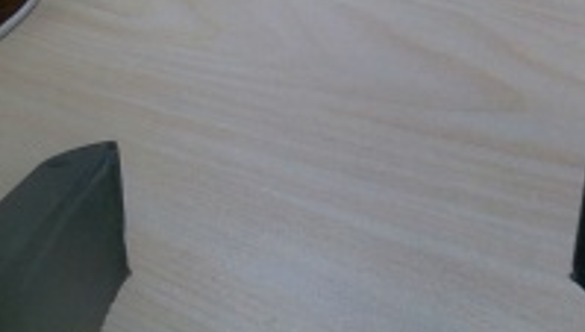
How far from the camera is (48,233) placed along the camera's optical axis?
0.07m

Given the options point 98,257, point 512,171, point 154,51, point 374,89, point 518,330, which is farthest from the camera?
point 154,51

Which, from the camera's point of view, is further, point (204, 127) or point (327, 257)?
point (204, 127)

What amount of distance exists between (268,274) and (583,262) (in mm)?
74

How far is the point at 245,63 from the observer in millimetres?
195

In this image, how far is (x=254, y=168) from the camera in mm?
172

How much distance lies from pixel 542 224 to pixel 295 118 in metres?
0.07

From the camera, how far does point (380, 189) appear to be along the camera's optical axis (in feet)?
0.53

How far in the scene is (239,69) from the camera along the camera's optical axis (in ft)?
0.63

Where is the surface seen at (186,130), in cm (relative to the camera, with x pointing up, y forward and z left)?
(1.0, 18.3, 3.0)

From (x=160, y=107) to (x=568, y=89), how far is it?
0.12 metres

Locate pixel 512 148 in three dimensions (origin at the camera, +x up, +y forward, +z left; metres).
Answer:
(0.005, 0.164, -0.057)

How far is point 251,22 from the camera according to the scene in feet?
0.67

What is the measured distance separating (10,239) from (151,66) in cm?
13.5

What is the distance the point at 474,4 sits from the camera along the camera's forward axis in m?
0.19

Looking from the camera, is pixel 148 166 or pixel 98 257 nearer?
pixel 98 257

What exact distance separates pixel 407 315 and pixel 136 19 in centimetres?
13.4

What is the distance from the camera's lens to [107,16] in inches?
8.53

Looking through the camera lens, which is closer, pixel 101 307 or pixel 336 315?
pixel 101 307

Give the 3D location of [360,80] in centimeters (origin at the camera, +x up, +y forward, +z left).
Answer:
(2.5, 18.4, -2.0)

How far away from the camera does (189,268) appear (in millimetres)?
158

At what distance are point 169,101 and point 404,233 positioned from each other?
0.266 ft

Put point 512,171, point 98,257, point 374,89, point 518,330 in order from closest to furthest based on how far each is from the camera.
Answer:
point 98,257
point 518,330
point 512,171
point 374,89
